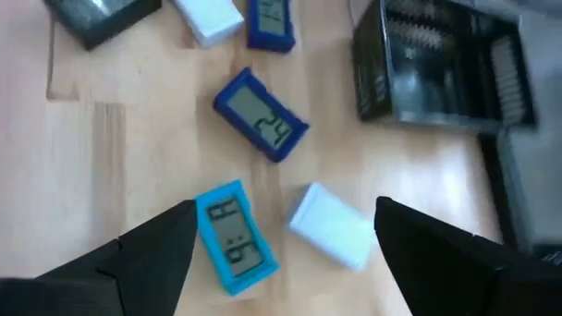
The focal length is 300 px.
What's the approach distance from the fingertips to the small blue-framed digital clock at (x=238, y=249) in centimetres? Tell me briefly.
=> I'd say 6.0 centimetres.
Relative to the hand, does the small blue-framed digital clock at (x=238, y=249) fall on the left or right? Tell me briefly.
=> The small blue-framed digital clock at (x=238, y=249)? left.
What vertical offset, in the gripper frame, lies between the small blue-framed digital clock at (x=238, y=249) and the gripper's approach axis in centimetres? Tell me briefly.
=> 5.8 centimetres down.
